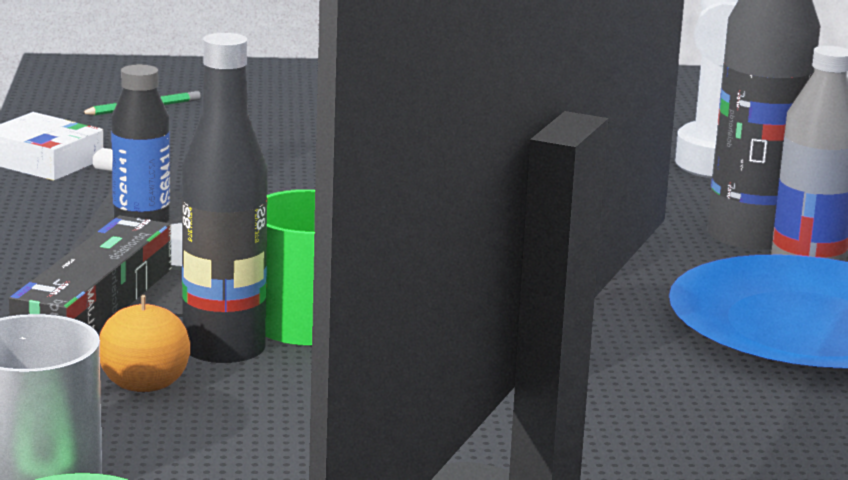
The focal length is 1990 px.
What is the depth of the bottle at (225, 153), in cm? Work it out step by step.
Real size ~ 23.6 cm
Opposite edges: (225, 33), (225, 362)
Size in the image = 362 - 33 = 329 px
Depth = focal length * real size / size in the image = 1990 * 23.6 / 329 = 142.7 cm
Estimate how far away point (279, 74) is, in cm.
208.4
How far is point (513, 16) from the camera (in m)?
0.984
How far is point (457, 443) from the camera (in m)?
1.021
